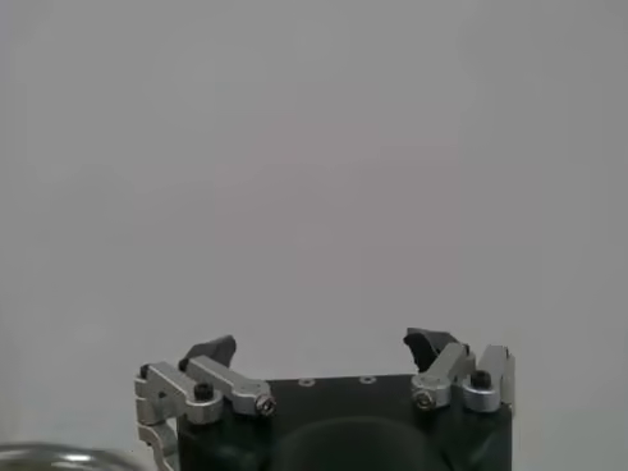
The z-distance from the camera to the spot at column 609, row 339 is 36 cm.
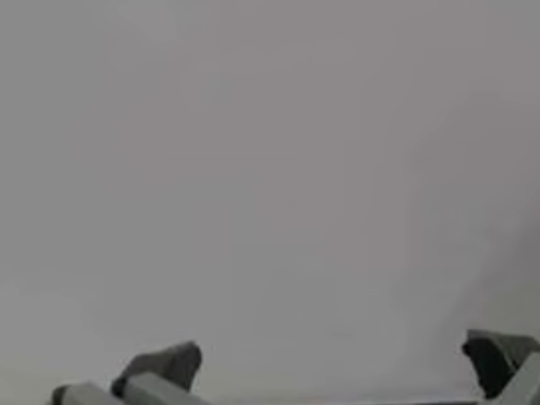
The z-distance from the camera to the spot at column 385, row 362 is 60 cm.
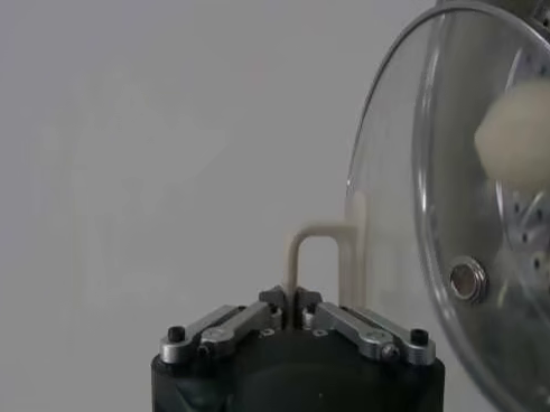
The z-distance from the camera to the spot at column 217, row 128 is 48 cm.
